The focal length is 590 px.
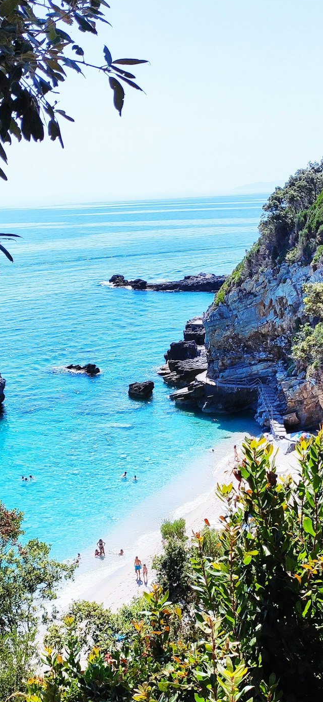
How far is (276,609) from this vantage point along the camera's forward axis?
117 inches

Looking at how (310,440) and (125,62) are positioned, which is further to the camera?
(310,440)

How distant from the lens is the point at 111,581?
23.2 metres

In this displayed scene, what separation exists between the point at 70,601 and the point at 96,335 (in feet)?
137

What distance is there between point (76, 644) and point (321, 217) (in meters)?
34.3

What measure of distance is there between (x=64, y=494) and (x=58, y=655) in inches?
1153

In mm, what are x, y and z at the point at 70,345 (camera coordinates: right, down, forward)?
(-9232, -406, 59264)

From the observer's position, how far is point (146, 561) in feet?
80.5

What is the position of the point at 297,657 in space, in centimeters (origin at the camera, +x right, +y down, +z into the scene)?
(68, 154, 288)

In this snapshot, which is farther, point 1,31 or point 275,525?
point 275,525

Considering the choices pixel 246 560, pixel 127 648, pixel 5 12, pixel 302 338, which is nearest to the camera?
pixel 5 12

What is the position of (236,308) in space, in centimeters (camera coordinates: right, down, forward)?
(497, -273, 3974)

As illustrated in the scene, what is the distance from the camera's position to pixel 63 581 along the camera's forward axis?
2372 centimetres

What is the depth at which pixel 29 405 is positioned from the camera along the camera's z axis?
44.9 meters

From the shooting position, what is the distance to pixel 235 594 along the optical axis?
2.98m

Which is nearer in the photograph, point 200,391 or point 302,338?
point 302,338

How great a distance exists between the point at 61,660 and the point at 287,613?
163 cm

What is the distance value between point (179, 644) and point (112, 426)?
121 ft

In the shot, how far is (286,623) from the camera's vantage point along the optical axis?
2934 millimetres

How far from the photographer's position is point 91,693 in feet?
11.7

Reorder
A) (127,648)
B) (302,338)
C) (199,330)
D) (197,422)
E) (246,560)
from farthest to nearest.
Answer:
(199,330) → (197,422) → (302,338) → (127,648) → (246,560)

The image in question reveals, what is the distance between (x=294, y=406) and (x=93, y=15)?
31061mm

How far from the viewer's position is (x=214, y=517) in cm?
2723
